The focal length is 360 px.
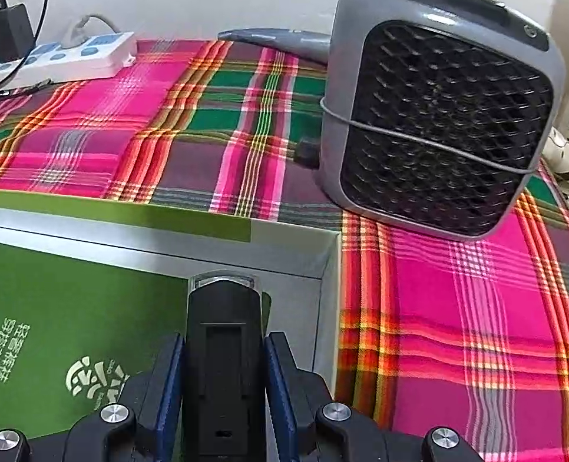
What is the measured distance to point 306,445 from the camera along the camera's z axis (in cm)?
7.0

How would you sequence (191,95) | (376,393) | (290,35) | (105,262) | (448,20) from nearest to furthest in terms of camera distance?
(448,20)
(376,393)
(105,262)
(191,95)
(290,35)

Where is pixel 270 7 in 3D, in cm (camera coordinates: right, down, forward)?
(-0.6, -31.8, 44.7)

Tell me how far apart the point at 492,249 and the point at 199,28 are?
0.477 m

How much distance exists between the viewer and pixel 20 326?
0.444 ft

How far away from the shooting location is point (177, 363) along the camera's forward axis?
0.317 ft

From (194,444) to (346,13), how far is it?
0.173 metres

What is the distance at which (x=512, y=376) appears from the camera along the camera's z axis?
0.490ft

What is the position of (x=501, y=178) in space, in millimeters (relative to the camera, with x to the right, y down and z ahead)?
(107, -27, 153)

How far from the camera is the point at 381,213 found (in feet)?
0.612

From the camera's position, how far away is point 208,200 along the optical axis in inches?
8.04

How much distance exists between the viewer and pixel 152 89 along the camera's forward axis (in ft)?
0.954

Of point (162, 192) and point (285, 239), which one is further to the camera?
point (162, 192)

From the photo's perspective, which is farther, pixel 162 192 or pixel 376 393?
pixel 162 192

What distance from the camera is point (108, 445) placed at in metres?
0.061

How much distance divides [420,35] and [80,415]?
205mm

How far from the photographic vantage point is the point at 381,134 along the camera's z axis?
0.157 m

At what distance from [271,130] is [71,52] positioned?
0.242 meters

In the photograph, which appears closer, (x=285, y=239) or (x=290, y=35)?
(x=285, y=239)

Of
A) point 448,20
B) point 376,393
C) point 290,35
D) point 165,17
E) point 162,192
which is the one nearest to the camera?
point 448,20

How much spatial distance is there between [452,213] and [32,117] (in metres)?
0.333

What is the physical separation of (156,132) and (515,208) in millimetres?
270

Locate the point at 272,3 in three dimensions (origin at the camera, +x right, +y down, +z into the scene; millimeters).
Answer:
(-3, -323, 444)
